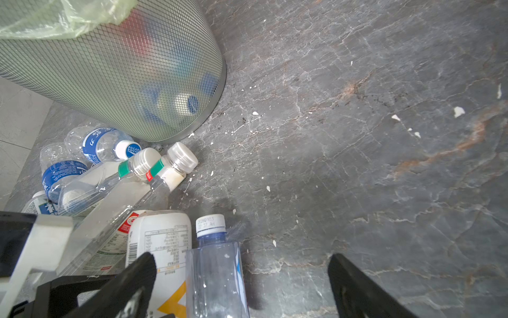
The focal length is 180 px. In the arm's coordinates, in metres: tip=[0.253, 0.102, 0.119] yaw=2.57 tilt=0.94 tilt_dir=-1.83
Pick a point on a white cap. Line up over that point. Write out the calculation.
White cap: pixel (210, 224)
Spot straight below the gripper: (280, 250)
Error right in the image ≈ -0.061 m
Error up in the image ≈ 0.023 m
Image right, in the arm's axes = (cos(yaw), sin(yaw)) = (cos(2.57), sin(2.57)) = (-0.841, 0.541)
Image up, in the arm's axes = (-sin(yaw), cos(yaw)) = (-0.541, -0.841)
Move = error right · image right + error up · image up = -0.061 · (-0.841, 0.541) + 0.023 · (-0.541, -0.841) = (0.039, -0.052) m
Target = tip + move = (0.253, 0.102) + (0.039, -0.052) = (0.292, 0.050) m
Distance to move = √(0.039² + (-0.052)²) = 0.065 m
Lined up before moving (within 0.02 m)? 0.065 ≥ 0.02, so no
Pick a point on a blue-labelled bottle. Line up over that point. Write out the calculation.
Blue-labelled bottle: pixel (214, 282)
Spot straight below the gripper: (280, 250)
Error right in the image ≈ -0.050 m
Error up in the image ≈ -0.022 m
Image right, in the arm's axes = (cos(yaw), sin(yaw)) = (cos(2.57), sin(2.57)) = (-0.841, 0.541)
Image up, in the arm's axes = (-sin(yaw), cos(yaw)) = (-0.541, -0.841)
Move = error right · image right + error up · image up = -0.050 · (-0.841, 0.541) + (-0.022) · (-0.541, -0.841) = (0.054, -0.009) m
Target = tip + move = (0.253, 0.102) + (0.054, -0.009) = (0.307, 0.093) m
Distance to move = √(0.054² + (-0.009)²) = 0.055 m
Lined up before moving (within 0.02 m)? 0.055 ≥ 0.02, so no
